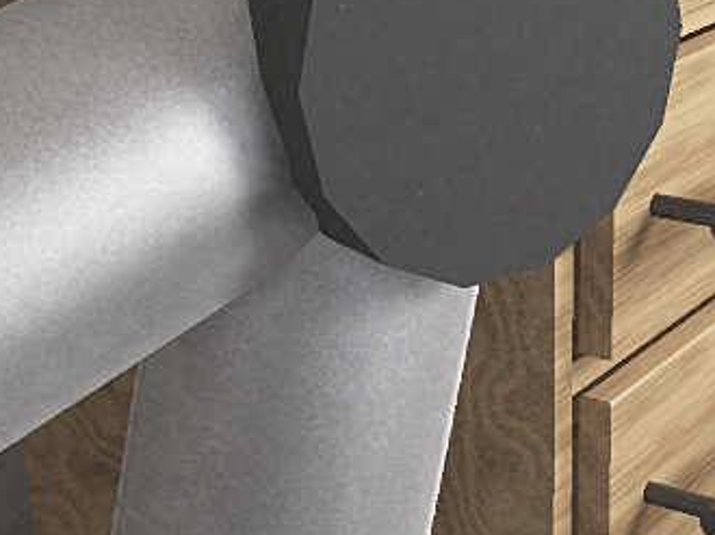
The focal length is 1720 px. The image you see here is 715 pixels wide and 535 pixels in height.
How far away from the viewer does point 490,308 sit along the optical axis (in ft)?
1.817

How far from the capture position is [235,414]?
40.4cm

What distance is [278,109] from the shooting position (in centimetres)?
36.1

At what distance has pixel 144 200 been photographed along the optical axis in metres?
0.349

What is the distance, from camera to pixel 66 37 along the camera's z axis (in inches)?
13.99

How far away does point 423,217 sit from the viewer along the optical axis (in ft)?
1.233

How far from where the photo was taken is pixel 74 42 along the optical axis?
355 mm

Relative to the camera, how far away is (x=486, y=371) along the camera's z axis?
1.846 ft
